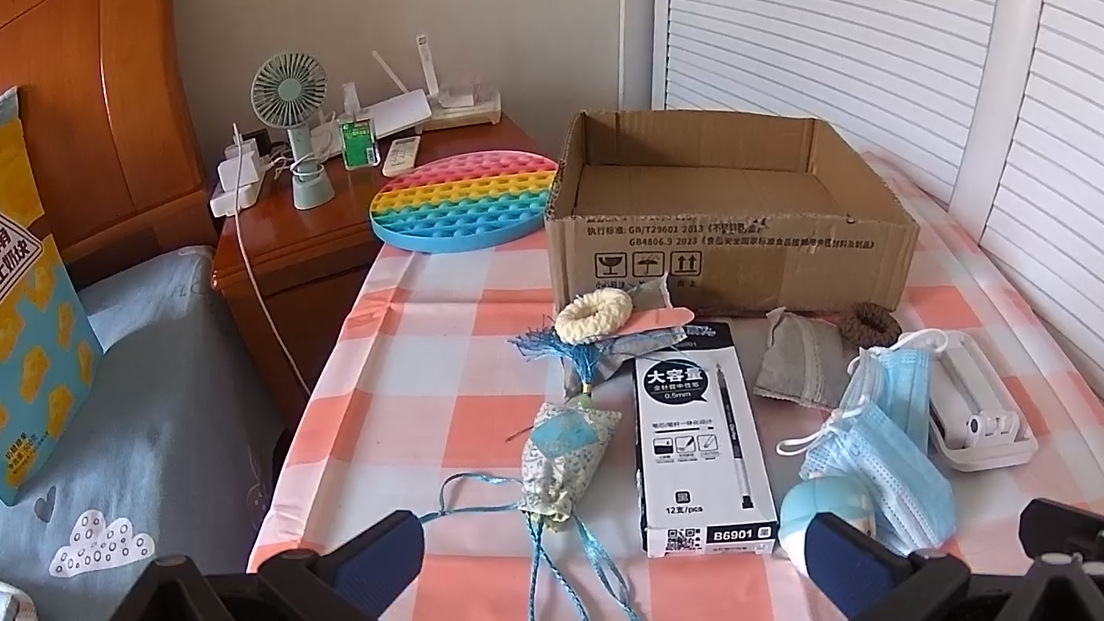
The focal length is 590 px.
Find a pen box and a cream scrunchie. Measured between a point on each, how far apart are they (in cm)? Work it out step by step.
Pen box: at (700, 441), depth ≈ 30.1 cm
Cream scrunchie: at (592, 315), depth ≈ 33.5 cm
Offset in the image plane ≈ 8.9 cm
Depth offset = 33.5 - 30.1 = 3.4 cm
Straight-line distance = √(offset in the image plane² + depth offset²) = √(8.9² + 3.4²) = 9.5 cm
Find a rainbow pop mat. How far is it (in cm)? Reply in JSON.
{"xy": [464, 197], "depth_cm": 52.8}
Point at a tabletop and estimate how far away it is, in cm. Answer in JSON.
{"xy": [464, 354], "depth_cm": 38.3}
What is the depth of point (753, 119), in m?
0.543
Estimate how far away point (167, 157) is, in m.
0.605
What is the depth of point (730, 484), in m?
0.279
